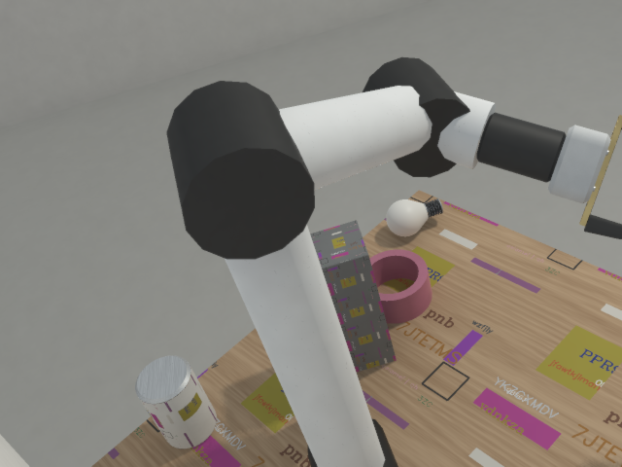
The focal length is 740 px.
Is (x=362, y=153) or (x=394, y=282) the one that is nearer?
(x=362, y=153)

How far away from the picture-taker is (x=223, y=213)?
1.522ft

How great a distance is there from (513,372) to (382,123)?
0.47 meters

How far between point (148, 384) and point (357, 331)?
0.27 meters

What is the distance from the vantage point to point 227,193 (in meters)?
0.46

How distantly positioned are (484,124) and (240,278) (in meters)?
0.29

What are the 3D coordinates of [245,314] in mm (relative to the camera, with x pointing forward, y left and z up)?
(2340, 208, -257)

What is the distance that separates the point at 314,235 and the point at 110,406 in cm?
149.9

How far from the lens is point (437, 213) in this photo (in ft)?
3.81

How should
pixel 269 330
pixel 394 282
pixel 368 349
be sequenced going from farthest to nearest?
pixel 394 282 > pixel 368 349 > pixel 269 330

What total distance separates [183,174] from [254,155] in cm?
5.0

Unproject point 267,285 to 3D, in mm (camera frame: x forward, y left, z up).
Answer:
(530, 31, -37)

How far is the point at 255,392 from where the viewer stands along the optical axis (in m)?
1.01

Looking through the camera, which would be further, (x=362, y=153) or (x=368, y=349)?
(x=368, y=349)

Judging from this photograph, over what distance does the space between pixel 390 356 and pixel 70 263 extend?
2043 mm

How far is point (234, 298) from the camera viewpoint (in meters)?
2.41

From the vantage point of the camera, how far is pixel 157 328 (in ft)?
7.84

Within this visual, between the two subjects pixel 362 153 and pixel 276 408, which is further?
pixel 276 408

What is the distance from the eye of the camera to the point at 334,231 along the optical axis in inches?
35.99

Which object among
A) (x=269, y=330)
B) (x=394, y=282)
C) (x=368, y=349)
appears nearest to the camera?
(x=269, y=330)

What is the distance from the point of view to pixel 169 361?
37.16 inches

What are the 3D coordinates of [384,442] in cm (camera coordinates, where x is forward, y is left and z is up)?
(76.4, -7.6, -21.6)

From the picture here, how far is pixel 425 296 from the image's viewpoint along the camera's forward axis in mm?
1037
